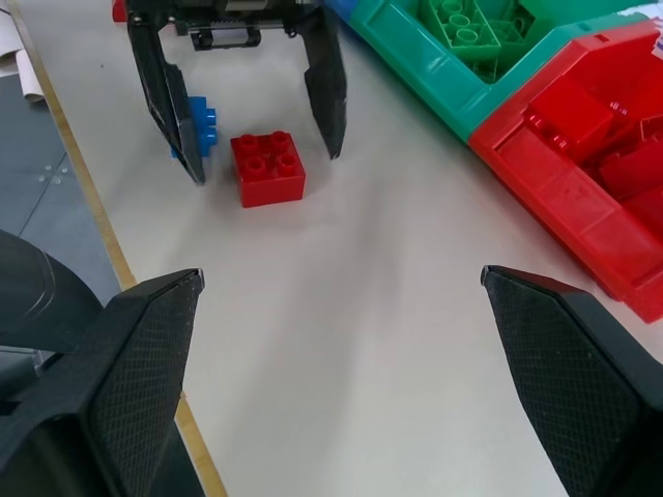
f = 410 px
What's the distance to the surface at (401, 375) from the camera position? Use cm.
16.8 centimeters

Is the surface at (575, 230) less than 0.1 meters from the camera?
no

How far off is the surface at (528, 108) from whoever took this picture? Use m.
0.206 meters

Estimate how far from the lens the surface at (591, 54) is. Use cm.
19.8 centimeters

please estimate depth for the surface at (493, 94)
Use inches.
8.6 inches

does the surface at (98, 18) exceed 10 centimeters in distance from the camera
yes

